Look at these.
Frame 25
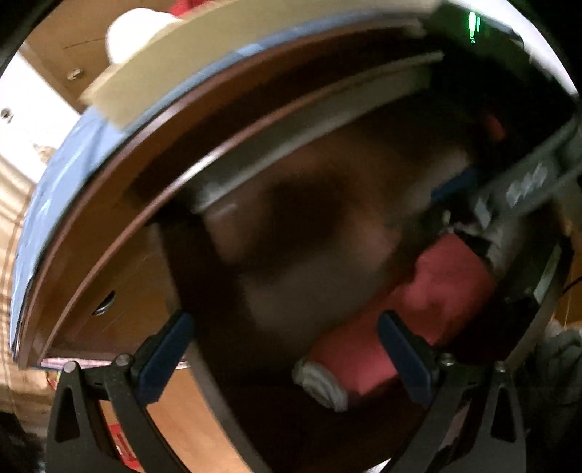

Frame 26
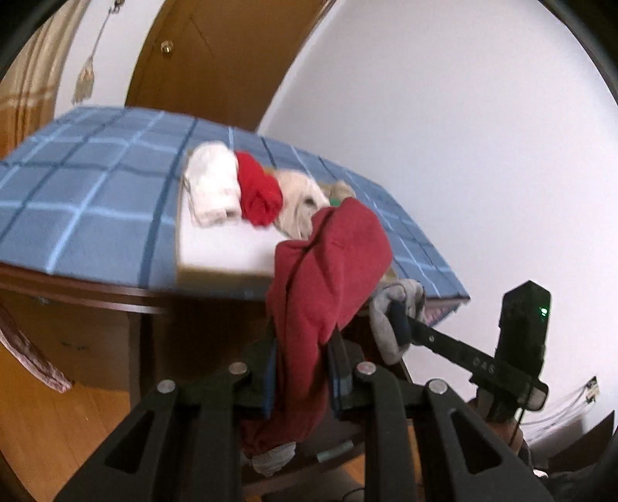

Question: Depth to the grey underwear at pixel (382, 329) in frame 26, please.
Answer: 19.6cm

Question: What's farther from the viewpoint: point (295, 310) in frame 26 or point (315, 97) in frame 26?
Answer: point (315, 97) in frame 26

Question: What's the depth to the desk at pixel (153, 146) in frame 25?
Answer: 9.0cm

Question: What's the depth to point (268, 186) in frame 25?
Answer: 23.1cm

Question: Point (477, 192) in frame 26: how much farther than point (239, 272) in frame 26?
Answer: 44.2cm

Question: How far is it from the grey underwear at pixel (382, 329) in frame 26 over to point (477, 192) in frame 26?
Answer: 78.4cm

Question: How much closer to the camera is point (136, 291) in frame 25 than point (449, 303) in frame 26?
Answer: 25.0cm

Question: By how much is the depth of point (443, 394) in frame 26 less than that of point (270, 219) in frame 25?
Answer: 15.7cm

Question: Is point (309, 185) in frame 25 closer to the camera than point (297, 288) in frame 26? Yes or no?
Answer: no

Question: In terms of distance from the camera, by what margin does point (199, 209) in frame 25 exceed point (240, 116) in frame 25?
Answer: 12.9cm

